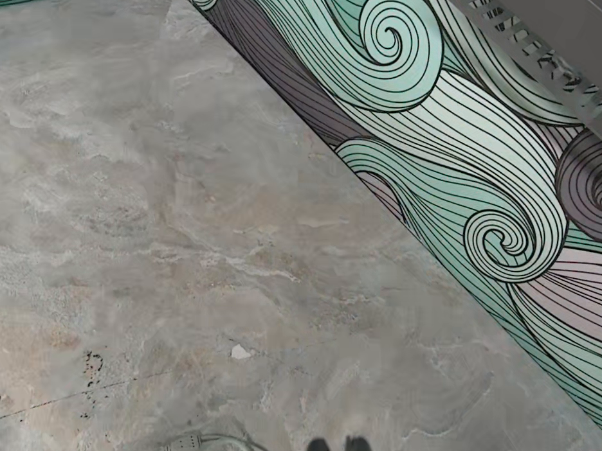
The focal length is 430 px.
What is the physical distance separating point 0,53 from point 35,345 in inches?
14.95

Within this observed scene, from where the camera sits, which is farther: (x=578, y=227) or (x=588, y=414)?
(x=588, y=414)

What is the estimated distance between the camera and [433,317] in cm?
58.5

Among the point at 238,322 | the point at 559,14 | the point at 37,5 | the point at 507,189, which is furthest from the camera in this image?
the point at 37,5

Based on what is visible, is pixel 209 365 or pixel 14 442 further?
pixel 209 365

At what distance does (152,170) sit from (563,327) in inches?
22.94

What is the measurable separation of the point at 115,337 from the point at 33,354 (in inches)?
2.68

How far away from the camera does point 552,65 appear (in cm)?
30.4

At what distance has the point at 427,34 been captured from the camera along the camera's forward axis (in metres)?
0.531

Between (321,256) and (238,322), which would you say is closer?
(238,322)

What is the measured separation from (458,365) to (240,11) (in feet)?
2.034

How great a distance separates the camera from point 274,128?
2.221 ft

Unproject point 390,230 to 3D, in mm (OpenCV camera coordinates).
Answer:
(137, 6, 644)

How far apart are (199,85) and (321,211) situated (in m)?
0.265

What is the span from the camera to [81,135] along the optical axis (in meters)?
0.564

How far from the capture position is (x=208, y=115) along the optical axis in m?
0.649

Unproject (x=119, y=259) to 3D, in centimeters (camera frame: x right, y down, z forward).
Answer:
(-19.7, 3.5, 49.8)

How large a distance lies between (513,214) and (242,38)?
521mm

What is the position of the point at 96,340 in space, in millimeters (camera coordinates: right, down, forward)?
(-199, 106, 449)

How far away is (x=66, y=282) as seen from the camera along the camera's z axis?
468 millimetres

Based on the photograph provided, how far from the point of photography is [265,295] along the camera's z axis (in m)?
0.529

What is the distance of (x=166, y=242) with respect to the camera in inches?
20.64

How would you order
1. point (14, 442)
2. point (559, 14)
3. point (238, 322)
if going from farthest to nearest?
point (238, 322) → point (14, 442) → point (559, 14)
